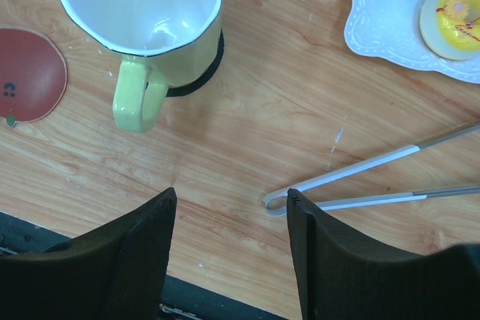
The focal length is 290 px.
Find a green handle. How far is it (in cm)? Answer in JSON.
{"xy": [137, 98], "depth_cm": 15.3}
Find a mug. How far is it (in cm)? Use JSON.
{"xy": [161, 33], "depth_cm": 24.1}
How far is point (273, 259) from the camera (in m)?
0.266
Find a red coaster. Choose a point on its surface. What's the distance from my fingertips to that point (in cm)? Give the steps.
Where the fingertips would meet: at (232, 196), depth ≈ 14.9 cm
Red coaster: at (14, 60), depth ≈ 24.2 cm
Ahead = object depth − fingertip depth = 24.2 − 14.9 = 9.3 cm
Right of the fingertips ≈ -19.0 cm
Down from the fingertips ≈ -10.3 cm
Straight-line distance = √(ahead² + right² + down²) = √(9.3² + (-19.0)² + (-10.3)²) = 23.5 cm
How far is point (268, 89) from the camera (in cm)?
26.3
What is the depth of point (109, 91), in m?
0.250
